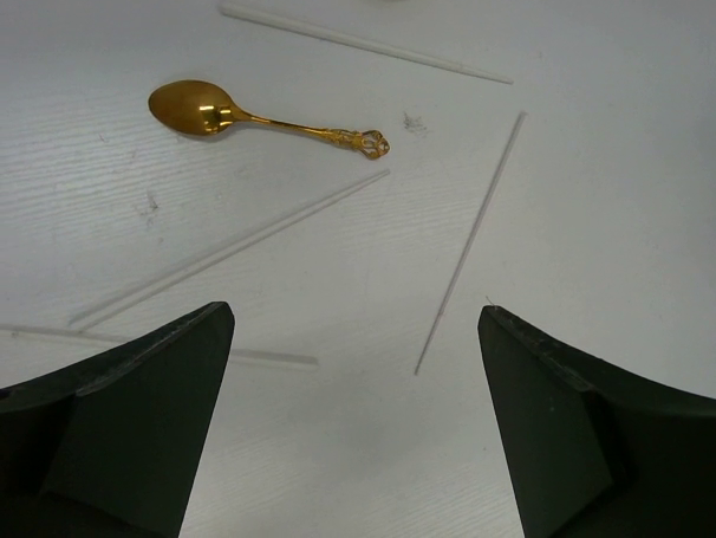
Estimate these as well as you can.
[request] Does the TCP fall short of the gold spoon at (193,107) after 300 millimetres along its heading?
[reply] No
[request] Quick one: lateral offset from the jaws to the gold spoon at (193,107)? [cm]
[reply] Left: 11.1 centimetres
